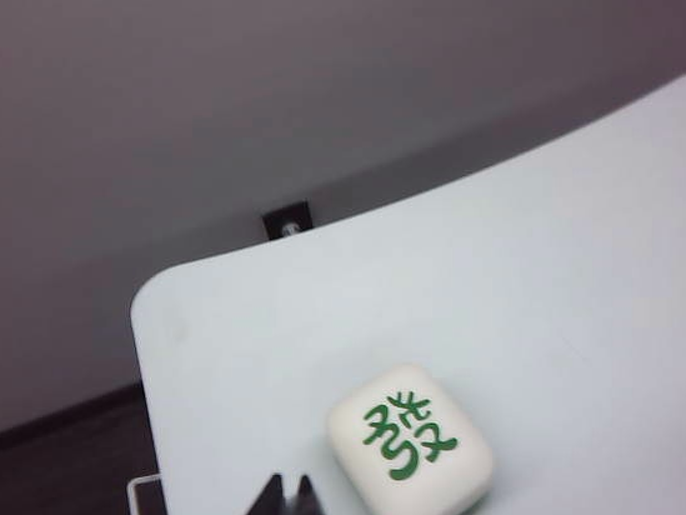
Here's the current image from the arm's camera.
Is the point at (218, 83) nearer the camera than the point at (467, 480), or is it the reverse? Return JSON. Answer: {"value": "point at (467, 480)"}
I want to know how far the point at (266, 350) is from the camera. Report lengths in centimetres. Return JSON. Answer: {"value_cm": 48.9}
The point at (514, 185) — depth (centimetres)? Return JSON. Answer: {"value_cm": 58.6}
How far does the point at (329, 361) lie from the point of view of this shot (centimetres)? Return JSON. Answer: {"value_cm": 47.5}
